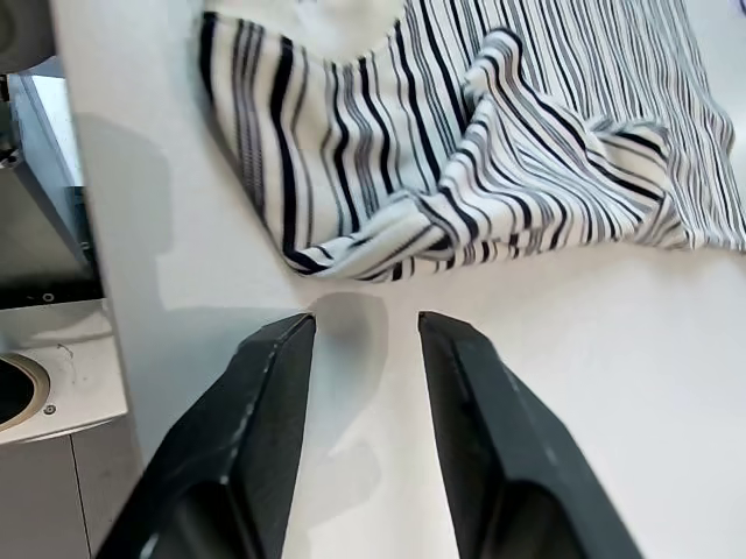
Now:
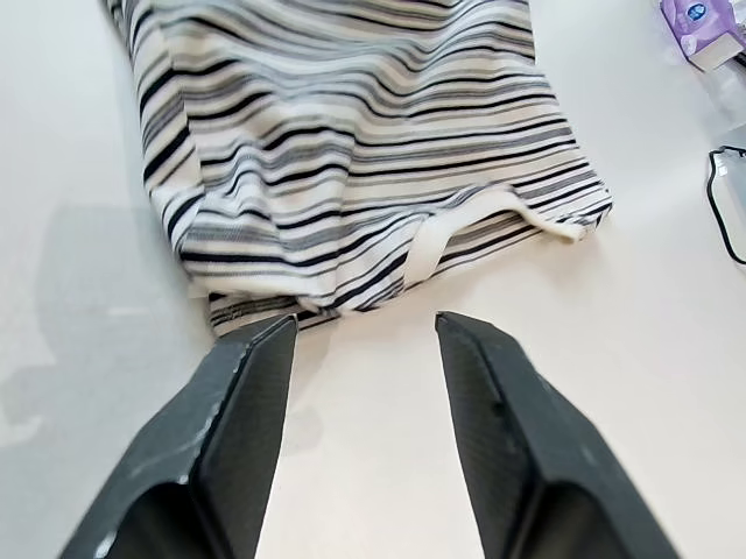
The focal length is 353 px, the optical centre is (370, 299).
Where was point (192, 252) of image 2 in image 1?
moved
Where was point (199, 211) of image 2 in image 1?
moved
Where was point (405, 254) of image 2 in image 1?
moved
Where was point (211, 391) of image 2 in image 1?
on the gripper
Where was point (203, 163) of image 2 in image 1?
moved
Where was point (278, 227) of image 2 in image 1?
moved
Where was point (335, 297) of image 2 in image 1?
moved
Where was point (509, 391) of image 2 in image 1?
on the gripper
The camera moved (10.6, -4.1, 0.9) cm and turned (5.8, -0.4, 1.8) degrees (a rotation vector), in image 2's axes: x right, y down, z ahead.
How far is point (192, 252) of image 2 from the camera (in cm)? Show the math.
Same point in image 1: it moved, so can't triangulate
Depth ≈ 13.8 cm
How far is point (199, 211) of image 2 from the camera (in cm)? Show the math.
Same point in image 1: it moved, so can't triangulate
Depth ≈ 14.5 cm
